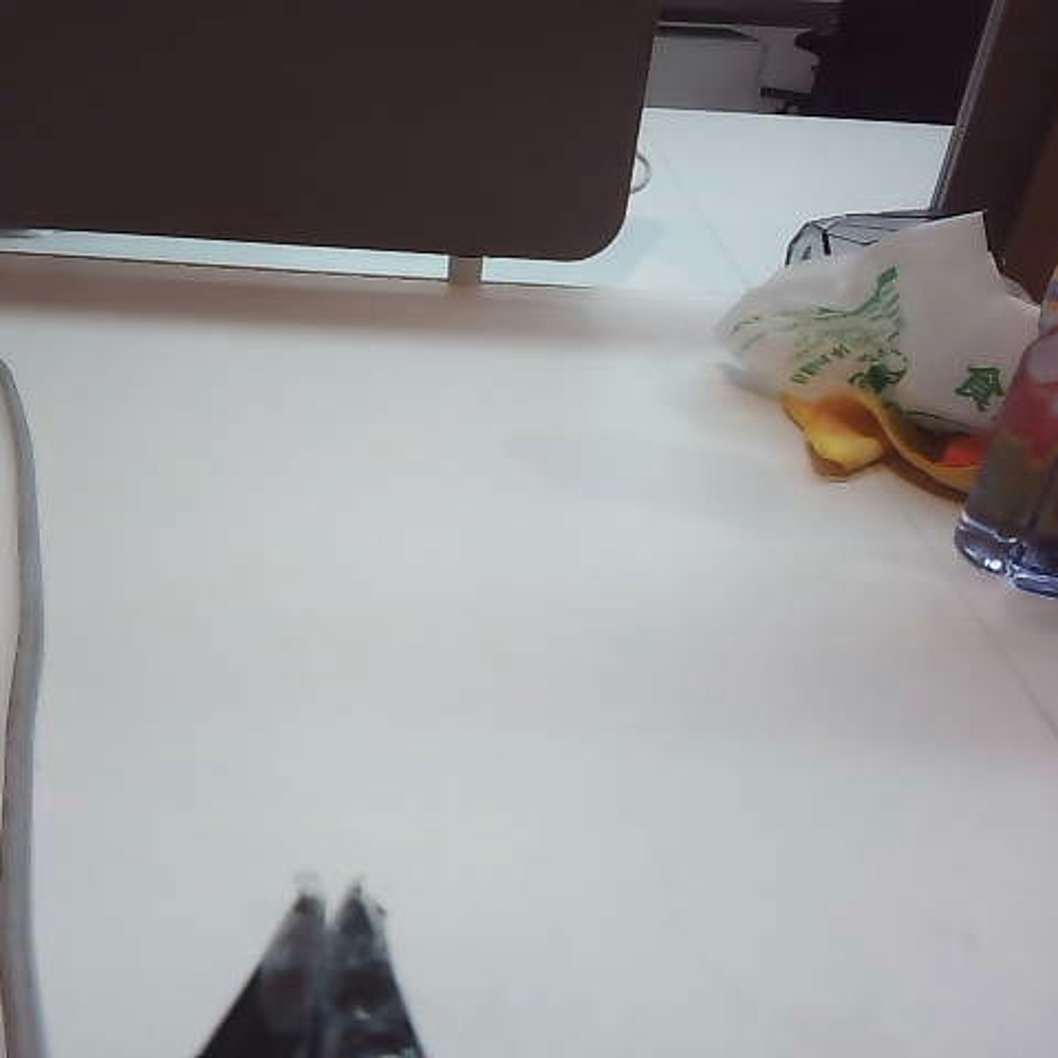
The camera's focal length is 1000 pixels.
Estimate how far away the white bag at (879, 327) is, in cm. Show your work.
Physical size ≈ 8.0 cm
Edges: (856, 254), (909, 418)
Size in the image = sqrt((909 - 856)^2 + (418 - 254)^2) = 172 px
Distance = focal length * physical size / size in the image = 1000 * 8.0 / 172 = 46.5 cm
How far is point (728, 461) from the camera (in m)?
0.474
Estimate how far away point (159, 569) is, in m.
0.384
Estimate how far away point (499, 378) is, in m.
0.547
